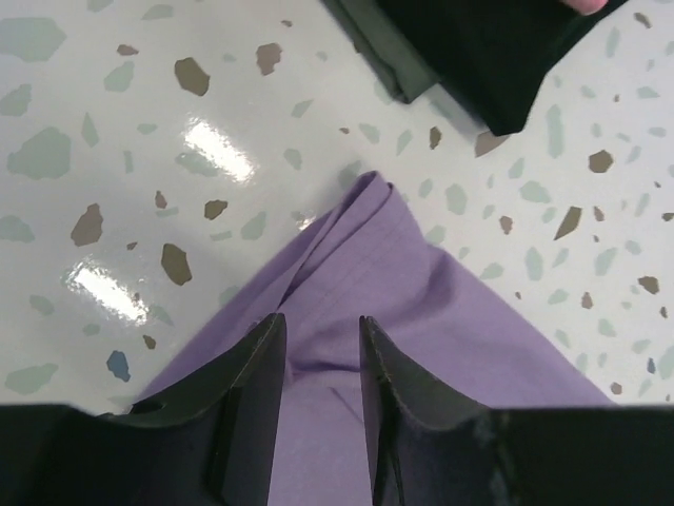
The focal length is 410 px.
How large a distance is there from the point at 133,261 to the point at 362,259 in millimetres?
113

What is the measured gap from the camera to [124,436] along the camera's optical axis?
1.65 inches

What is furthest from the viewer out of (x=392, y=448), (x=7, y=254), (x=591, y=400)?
(x=591, y=400)

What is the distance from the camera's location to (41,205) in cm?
18.6

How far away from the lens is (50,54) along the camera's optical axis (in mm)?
183

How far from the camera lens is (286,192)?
0.213m

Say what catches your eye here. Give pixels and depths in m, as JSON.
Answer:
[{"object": "lavender cloth", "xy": [421, 306], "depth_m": 0.222}]

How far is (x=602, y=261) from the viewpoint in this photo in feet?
0.865

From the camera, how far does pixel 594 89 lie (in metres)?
0.255

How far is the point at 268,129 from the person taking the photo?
208mm

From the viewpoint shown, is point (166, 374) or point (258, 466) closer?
point (258, 466)

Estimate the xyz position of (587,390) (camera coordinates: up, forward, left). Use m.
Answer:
(-0.085, 0.259, -0.155)

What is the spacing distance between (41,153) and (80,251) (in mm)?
47

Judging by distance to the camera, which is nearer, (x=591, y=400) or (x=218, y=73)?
(x=218, y=73)

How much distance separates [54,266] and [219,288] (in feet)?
0.246

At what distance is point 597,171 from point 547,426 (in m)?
0.277

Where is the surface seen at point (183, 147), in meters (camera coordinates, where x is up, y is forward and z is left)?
(0.053, 0.199, 0.078)

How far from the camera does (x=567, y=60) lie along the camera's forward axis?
0.818 feet
